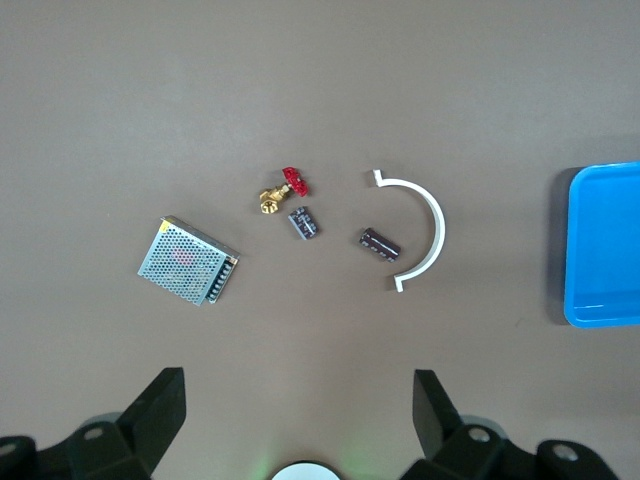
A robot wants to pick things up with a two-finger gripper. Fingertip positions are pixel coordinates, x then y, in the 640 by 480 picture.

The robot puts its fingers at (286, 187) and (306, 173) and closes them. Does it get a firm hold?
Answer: Yes

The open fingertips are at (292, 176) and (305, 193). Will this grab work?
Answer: No

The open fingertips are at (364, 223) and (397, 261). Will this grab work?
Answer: Yes

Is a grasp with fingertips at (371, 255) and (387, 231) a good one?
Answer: Yes

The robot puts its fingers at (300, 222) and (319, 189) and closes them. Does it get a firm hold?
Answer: No

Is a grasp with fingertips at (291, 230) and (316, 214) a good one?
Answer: Yes

